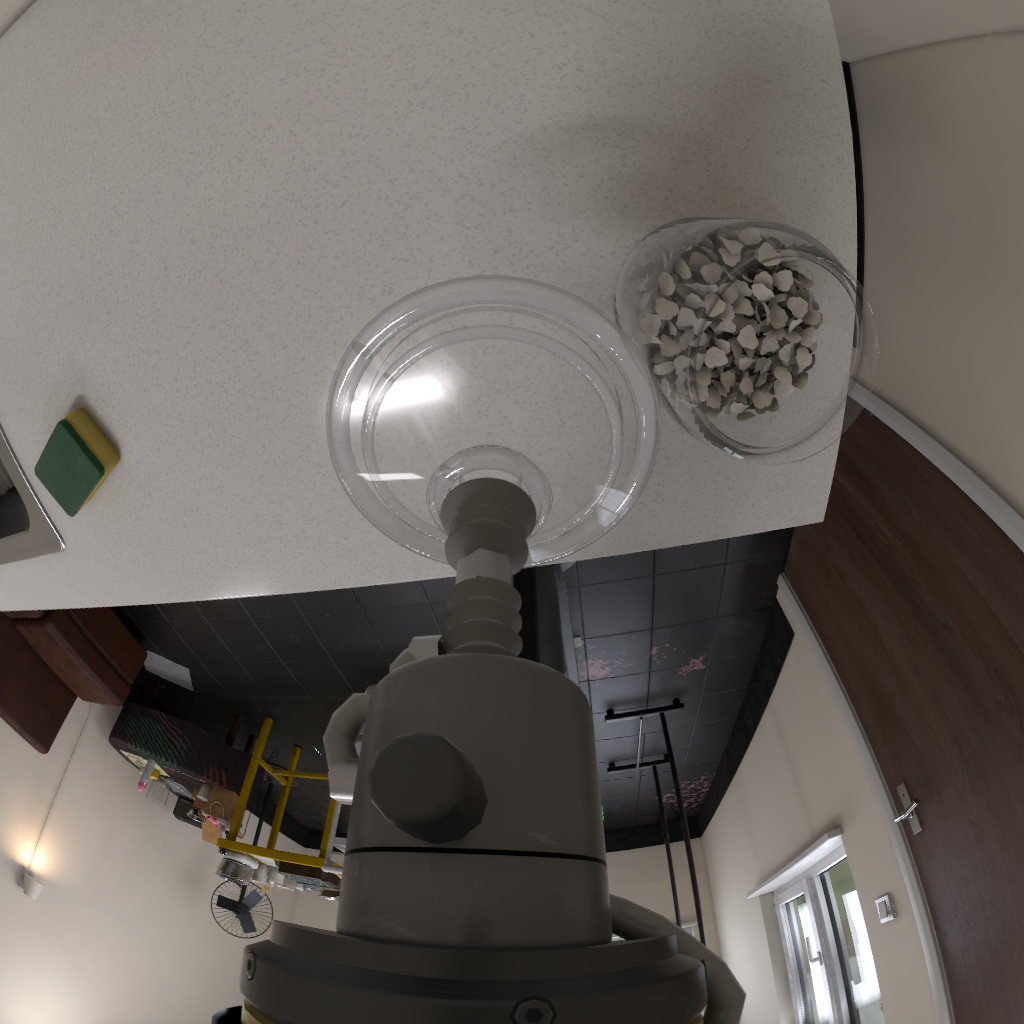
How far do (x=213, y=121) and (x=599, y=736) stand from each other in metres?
2.590

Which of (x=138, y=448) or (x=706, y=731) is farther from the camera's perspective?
(x=706, y=731)

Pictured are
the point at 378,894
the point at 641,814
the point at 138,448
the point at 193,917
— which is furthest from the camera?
the point at 641,814

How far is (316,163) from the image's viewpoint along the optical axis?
0.217 meters

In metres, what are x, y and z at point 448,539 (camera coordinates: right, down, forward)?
(-0.015, 0.006, 0.112)

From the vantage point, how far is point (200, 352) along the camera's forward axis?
282 mm

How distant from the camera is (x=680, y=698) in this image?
2087 mm

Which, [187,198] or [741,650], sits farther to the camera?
[741,650]

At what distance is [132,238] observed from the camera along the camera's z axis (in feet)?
0.745

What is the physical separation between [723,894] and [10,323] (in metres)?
3.930

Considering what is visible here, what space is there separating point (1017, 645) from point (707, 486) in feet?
2.695

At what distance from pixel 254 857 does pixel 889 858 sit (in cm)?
247.1

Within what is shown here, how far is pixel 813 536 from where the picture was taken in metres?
1.358

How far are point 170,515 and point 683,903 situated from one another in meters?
3.991

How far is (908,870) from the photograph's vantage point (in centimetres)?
68.5

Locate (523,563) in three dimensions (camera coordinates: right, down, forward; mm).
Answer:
(3, 12, 116)

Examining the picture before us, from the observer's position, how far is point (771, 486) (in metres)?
0.345

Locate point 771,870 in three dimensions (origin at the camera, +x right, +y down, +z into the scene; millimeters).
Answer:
(1230, 1699, 1614)

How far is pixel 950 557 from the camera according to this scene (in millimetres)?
711

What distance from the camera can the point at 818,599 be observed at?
1351 mm

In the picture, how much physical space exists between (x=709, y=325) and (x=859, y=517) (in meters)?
1.202

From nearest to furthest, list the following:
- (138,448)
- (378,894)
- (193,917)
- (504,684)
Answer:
(378,894)
(504,684)
(138,448)
(193,917)

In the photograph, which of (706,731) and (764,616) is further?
(706,731)
